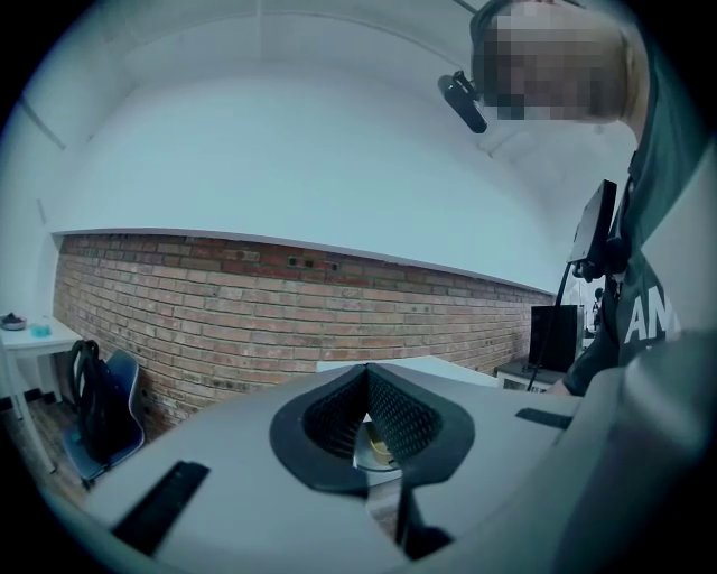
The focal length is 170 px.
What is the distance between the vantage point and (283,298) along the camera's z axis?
71.5 centimetres

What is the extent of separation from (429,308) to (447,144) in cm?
131.5

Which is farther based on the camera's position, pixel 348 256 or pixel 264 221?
pixel 348 256

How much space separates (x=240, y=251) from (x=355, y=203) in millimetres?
577

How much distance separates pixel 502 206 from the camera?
1164 millimetres

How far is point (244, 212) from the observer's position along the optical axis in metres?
0.578

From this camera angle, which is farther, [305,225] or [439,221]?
[439,221]

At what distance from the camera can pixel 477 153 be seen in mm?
1199

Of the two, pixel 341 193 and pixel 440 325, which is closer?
pixel 341 193

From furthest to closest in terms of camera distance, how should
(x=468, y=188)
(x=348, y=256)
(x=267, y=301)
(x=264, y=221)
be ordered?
1. (x=468, y=188)
2. (x=348, y=256)
3. (x=267, y=301)
4. (x=264, y=221)

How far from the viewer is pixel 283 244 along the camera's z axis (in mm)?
678

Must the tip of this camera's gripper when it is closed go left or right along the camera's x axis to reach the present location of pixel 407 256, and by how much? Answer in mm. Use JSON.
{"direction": "right", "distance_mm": 212}

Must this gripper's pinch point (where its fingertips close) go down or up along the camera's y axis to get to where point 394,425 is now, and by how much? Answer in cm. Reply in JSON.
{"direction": "down", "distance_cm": 2.5}

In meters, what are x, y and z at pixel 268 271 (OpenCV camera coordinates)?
(-0.416, -0.053, 0.709)

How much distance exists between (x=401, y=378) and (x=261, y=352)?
2.520 feet

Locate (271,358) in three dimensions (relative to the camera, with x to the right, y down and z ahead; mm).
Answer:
(-392, 330, 662)

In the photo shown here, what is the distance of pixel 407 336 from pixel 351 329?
12.30 inches

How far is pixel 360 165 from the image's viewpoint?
763 mm

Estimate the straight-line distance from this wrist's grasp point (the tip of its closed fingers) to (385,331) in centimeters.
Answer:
75.7

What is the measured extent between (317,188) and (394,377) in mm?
787

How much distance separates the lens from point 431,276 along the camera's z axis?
37.99 inches

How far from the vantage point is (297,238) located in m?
0.634

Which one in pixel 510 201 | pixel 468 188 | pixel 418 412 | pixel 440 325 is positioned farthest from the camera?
pixel 510 201

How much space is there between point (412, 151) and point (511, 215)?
1.134 meters

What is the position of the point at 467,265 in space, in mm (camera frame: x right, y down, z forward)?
(637, -109, 906)

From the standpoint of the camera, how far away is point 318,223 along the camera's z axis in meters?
0.667

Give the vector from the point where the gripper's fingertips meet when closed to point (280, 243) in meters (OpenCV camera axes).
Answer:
(-0.344, -0.221, 0.555)
